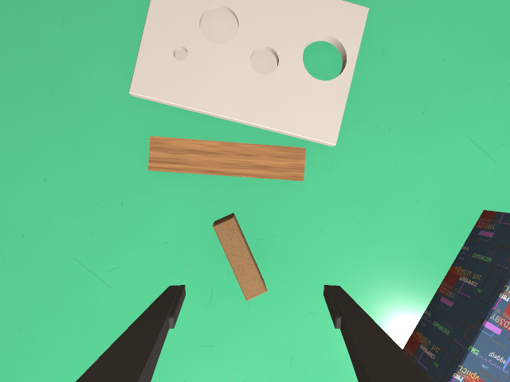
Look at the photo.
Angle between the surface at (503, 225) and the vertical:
0°
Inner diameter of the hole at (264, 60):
0.7 inches
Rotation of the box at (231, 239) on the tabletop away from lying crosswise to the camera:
66°
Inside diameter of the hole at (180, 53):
0.4 inches
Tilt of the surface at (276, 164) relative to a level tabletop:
0°
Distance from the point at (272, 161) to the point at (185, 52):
3.6 inches
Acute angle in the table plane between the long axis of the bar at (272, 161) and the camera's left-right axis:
4°
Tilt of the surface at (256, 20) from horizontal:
0°
